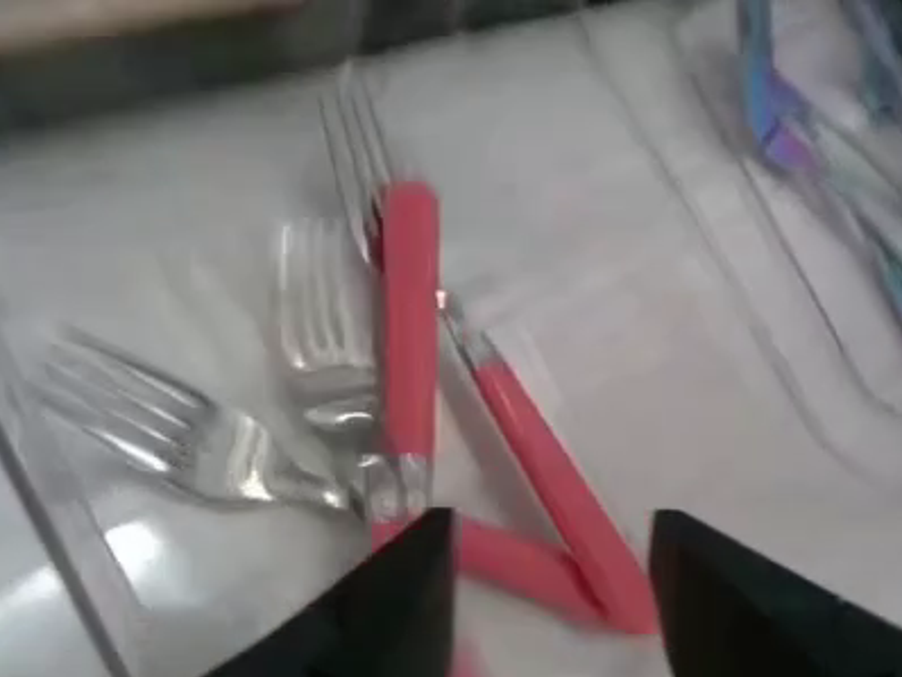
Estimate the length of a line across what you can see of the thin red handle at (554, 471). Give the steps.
Real size ≈ 10.5 cm
Edges: (491, 359), (646, 633)
Apparent size = √((646 − 491)² + (633 − 359)²) = 315 px
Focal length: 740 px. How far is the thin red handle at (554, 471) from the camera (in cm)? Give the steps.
Distance = focal length × real size / apparent size = 740 × 10.5 / 315 = 24.7 cm
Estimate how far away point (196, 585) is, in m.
0.21
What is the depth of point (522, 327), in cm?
27.9
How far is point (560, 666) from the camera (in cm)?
24.0
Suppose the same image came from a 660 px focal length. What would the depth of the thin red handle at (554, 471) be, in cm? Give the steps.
Distance = focal length × real size / apparent size = 660 × 10.5 / 315 = 22.0 cm
